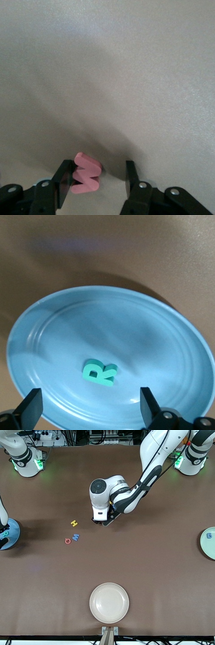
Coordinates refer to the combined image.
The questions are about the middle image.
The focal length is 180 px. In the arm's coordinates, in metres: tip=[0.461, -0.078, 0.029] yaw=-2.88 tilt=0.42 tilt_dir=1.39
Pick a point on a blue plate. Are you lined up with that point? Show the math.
Blue plate: at (47, 330)
Where the gripper would land: (96, 375)
Error right in the image ≈ -0.048 m
Error up in the image ≈ 0.046 m
Image right, in the arm's axes = (cos(yaw), sin(yaw)) = (cos(-2.88), sin(-2.88)) = (-0.966, -0.259)
Image up, in the arm's axes = (-sin(yaw), cos(yaw)) = (0.259, -0.966)
Move = error right × image right + error up × image up = -0.048 × (-0.966, -0.259) + 0.046 × (0.259, -0.966) = (0.058, -0.032) m
Goal = tip + move = (0.461, -0.078) + (0.058, -0.032) = (0.519, -0.110) m
Length of the move = √(0.058² + (-0.032)²) = 0.066 m
Lined up (within 0.02 m)? 0.066 ≥ 0.02, so no
